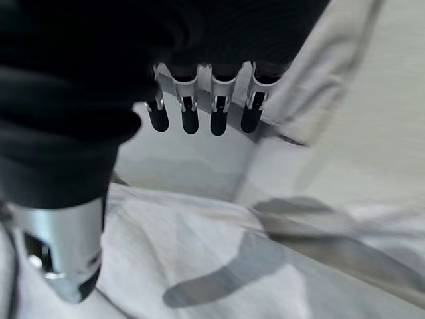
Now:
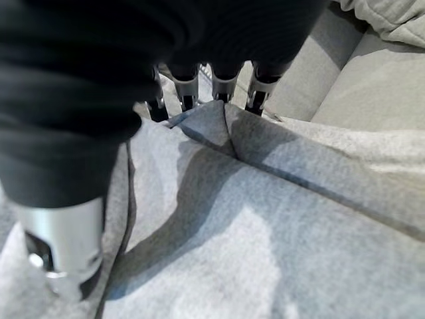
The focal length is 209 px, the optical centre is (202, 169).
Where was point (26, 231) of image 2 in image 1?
on the gripper
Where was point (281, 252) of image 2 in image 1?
out of view
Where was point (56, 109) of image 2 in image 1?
on the gripper
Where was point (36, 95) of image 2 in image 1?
on the gripper
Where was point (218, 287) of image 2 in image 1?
out of view
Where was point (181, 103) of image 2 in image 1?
on the gripper
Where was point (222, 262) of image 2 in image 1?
out of view
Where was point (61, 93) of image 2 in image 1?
on the gripper
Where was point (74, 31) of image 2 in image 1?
on the gripper
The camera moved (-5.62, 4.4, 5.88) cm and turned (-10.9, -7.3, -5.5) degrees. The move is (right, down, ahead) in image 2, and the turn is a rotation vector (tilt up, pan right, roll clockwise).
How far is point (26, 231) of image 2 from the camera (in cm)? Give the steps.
Same point in image 1: it moves with the camera, so can't triangulate
Depth ≈ 6.0 cm
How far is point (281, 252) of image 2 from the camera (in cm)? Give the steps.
Same point in image 1: out of view, so can't triangulate
Depth ≈ 8.4 cm
